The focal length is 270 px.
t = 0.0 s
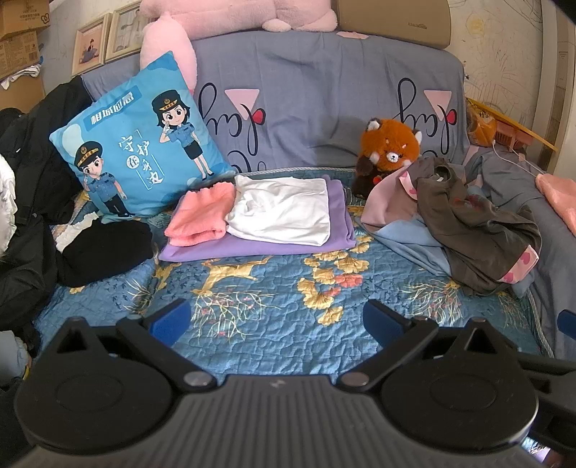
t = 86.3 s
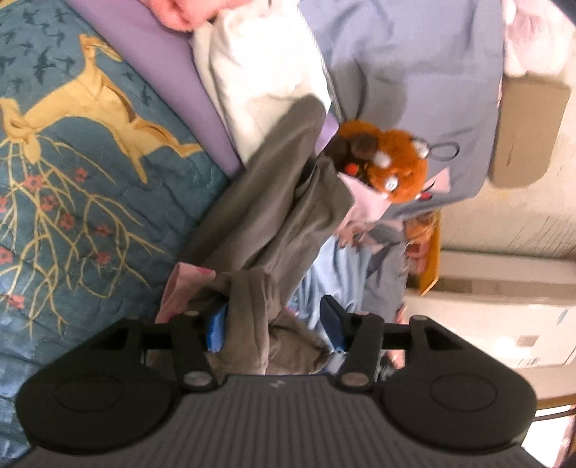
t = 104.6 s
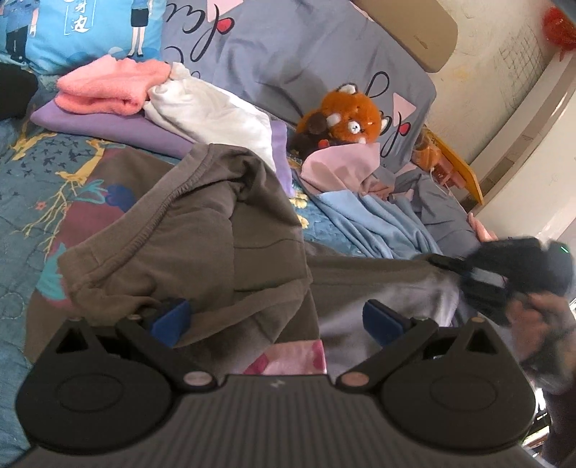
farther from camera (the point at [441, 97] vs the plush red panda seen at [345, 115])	the point at [441, 97]
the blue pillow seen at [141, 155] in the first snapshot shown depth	0.583 meters
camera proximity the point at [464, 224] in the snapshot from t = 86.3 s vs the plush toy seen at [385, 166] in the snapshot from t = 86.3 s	the plush toy seen at [385, 166] in the snapshot from t = 86.3 s
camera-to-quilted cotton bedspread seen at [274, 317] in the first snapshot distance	0.408 meters
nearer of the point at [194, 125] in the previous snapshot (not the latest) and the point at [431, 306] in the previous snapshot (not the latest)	the point at [194, 125] in the previous snapshot (not the latest)
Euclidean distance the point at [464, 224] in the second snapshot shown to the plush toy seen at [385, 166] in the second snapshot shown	0.826 meters
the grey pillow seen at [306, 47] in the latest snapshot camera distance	0.535 meters
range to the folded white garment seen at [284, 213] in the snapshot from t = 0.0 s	0.532 meters
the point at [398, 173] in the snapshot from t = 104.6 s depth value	0.755 meters
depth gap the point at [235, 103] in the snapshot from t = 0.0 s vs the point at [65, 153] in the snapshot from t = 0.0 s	0.179 meters
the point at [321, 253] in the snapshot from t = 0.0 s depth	0.506 meters
